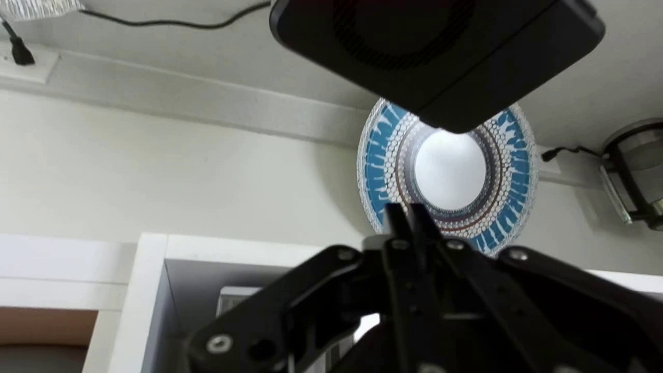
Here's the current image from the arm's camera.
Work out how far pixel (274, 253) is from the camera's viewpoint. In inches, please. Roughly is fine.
12
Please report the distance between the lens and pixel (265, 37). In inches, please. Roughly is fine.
28
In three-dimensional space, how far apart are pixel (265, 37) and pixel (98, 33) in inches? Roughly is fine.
12
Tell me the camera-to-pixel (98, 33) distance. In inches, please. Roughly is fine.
28
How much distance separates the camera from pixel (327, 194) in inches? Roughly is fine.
31
